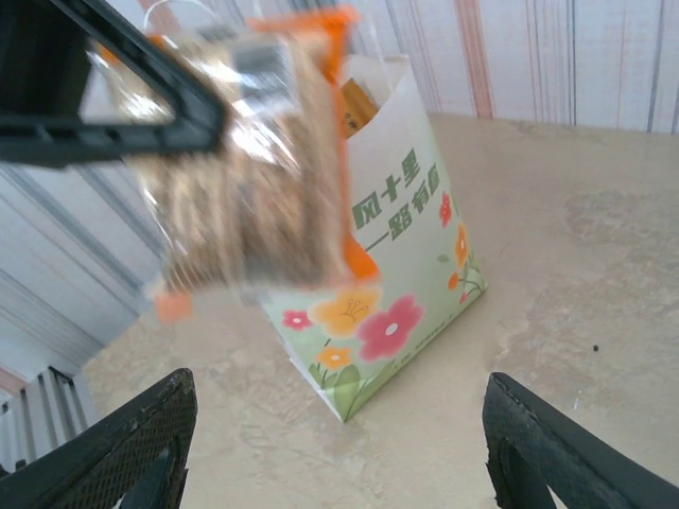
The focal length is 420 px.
Prompt: Which one's further back, the point at (169, 186) or the point at (673, 241)?
A. the point at (169, 186)
B. the point at (673, 241)
Response: B.

Prompt: What's the straight distance from the point at (169, 186) over to the point at (673, 241)?
A. 8 inches
B. 39 inches
C. 4 inches
D. 18 inches
Response: D.

Prompt: In terms of distance to the camera, which is greater: the point at (658, 243) or the point at (390, 180)?
A. the point at (658, 243)
B. the point at (390, 180)
Response: A.

Prompt: Depth reading at the point at (239, 192)?
A. 3 inches
B. 9 inches
C. 2 inches
D. 5 inches
Response: D.

Prompt: Would you say the point at (547, 122) lies more than 50 inches from where the camera is?
A. Yes
B. No
Response: B.

Prompt: Tell me how far it is between the point at (658, 243) and the point at (456, 119).
A. 10 inches
B. 4 inches
C. 6 inches
D. 15 inches
Response: D.

Prompt: I'd like the distance from the camera to the point at (456, 119).
A. 7 inches
B. 17 inches
C. 11 inches
D. 28 inches
Response: D.

